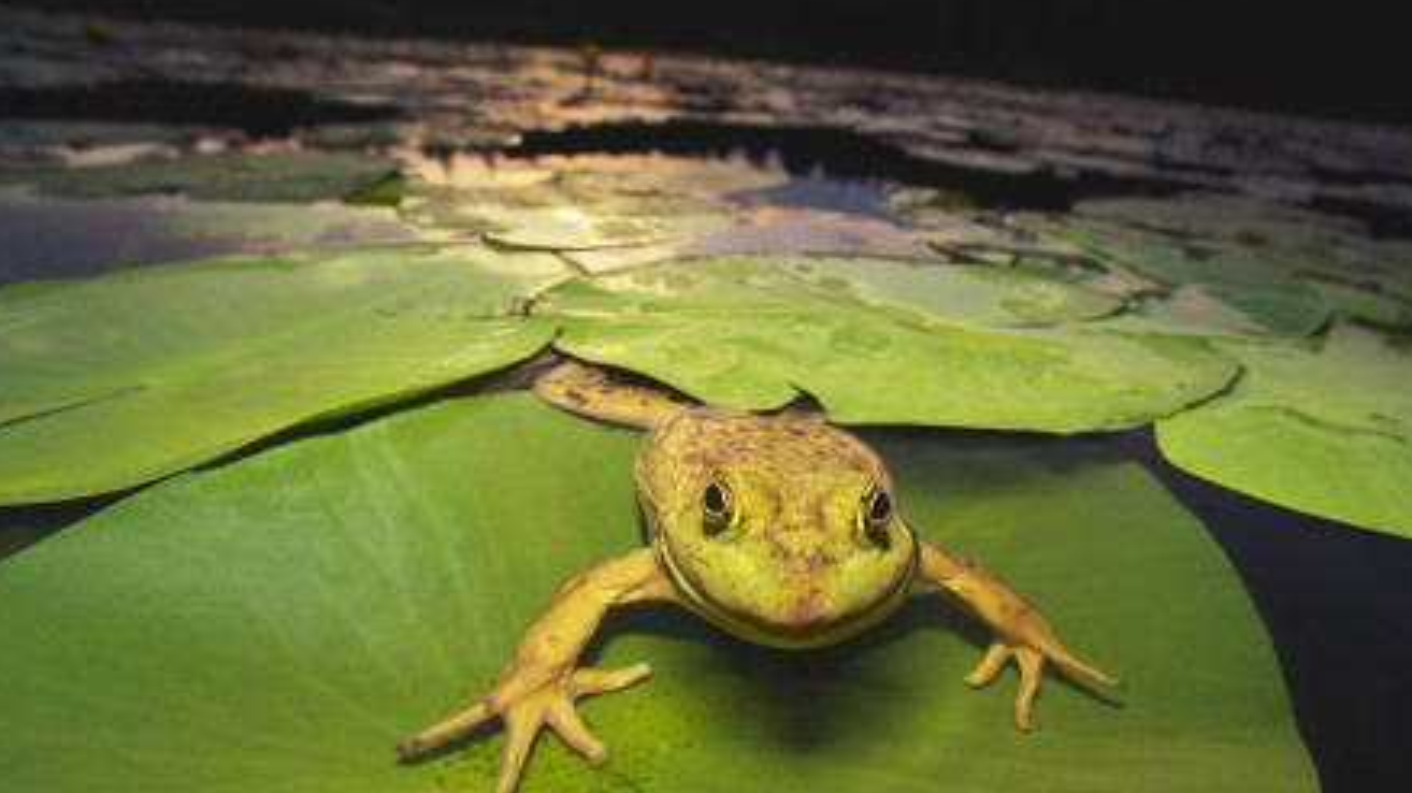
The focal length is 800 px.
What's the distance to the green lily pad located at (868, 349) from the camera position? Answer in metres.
Approximately 0.204m.
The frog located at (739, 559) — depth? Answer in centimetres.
I'd estimate 12.2cm.
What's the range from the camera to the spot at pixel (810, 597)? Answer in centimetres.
That's 11.6cm.
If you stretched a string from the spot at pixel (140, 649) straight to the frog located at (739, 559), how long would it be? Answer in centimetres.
They're about 8.2cm apart.
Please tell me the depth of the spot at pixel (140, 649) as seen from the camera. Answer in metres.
Close to 0.109m.
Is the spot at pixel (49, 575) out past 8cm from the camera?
yes
